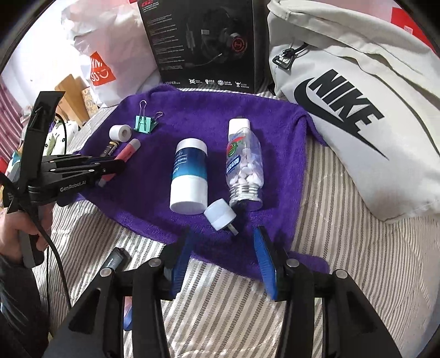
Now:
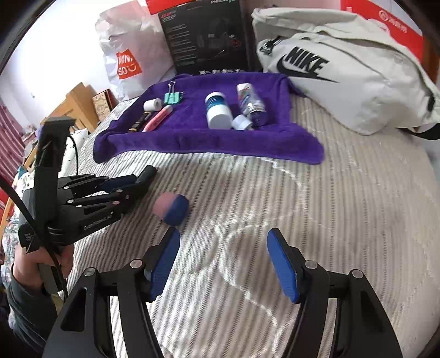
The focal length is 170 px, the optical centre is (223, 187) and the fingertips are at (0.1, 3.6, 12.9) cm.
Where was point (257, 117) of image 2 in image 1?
[247, 203]
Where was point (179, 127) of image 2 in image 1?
[143, 182]
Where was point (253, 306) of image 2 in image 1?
out of view
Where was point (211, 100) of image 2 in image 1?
[181, 157]
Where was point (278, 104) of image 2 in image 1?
[286, 164]
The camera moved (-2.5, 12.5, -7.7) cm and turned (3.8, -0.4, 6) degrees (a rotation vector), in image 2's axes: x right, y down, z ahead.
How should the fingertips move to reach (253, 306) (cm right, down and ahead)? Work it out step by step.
Match in image 1: out of view, so can't triangulate
Depth ~ 12.6 cm
Right of the camera ~ 2.7 cm
Down from the camera ~ 10.9 cm
From the fingertips = (right, down, depth) - fingertips = (2.7, 10.9, 12.6) - (0.1, 3.6, 12.9) = (2.6, 7.3, -0.3) cm
Is that point where the fingertips would close? no
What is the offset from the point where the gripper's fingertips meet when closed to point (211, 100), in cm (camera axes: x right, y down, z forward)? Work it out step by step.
Match in image 1: (181, 157)
Lens distortion: too large to triangulate
Depth ~ 24.3 cm
Right of the camera ~ -1.9 cm
Down from the camera ~ -13.7 cm
From the fingertips = (right, down, depth) - fingertips = (-1.9, -13.7, 24.3) - (0.1, 3.6, 12.9) = (-2.0, -17.3, 11.4) cm
Is that point where the fingertips would close? no
